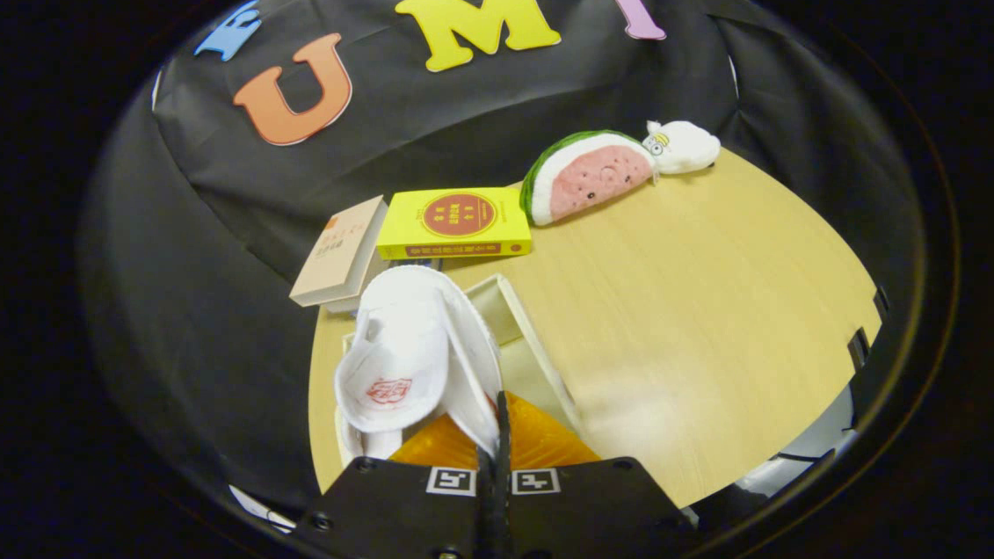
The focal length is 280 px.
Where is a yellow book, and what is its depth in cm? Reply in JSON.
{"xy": [462, 221], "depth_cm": 49.7}
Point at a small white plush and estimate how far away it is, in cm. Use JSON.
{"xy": [681, 144], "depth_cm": 46.6}
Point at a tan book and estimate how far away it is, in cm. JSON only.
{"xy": [341, 267], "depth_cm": 44.7}
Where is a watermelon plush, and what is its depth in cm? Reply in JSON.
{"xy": [595, 164], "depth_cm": 46.1}
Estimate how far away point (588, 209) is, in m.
0.548
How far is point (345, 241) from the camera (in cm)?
50.5
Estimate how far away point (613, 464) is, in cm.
6.4
